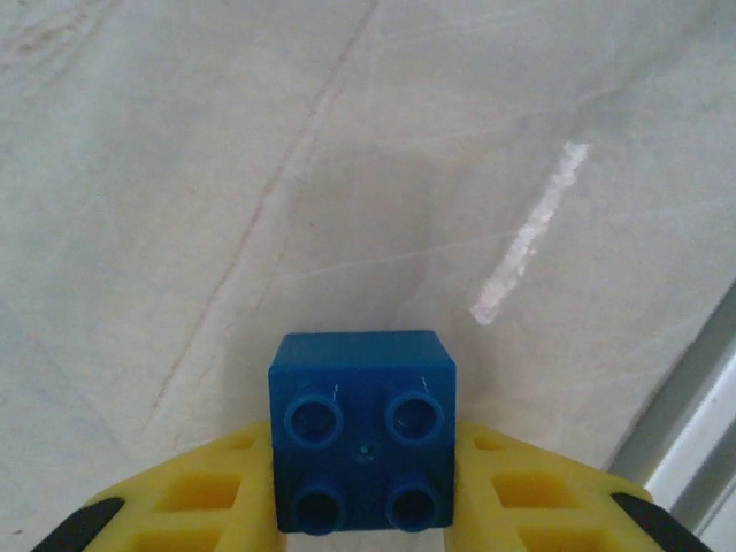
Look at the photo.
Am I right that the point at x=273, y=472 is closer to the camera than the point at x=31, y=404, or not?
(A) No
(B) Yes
(B)
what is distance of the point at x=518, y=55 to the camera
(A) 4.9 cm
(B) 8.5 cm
(B)
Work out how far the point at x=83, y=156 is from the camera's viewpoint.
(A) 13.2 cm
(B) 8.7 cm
(B)
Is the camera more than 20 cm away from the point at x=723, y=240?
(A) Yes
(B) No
(B)
